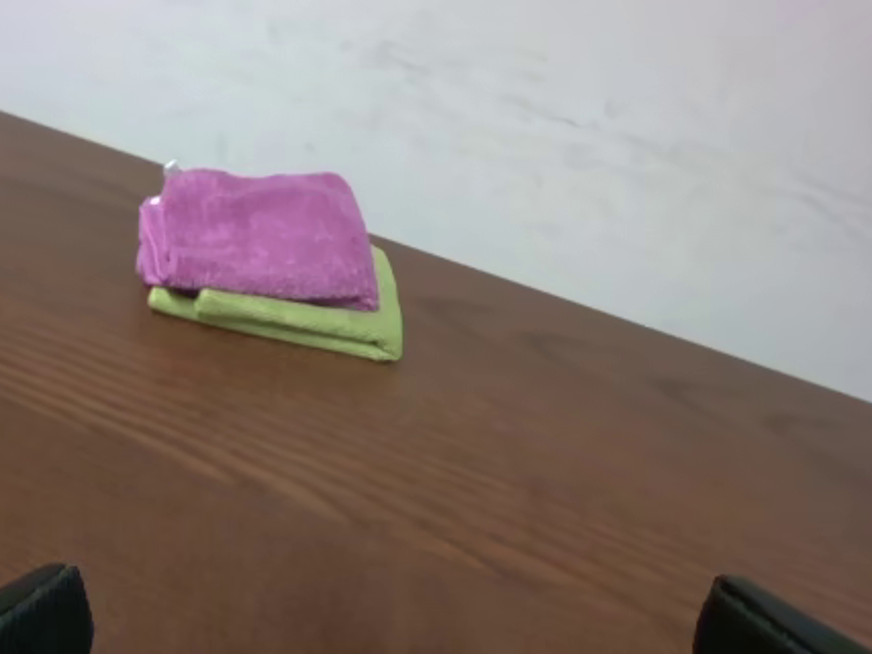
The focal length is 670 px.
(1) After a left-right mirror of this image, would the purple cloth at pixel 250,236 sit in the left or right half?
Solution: right
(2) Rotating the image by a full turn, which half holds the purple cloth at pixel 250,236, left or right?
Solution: left
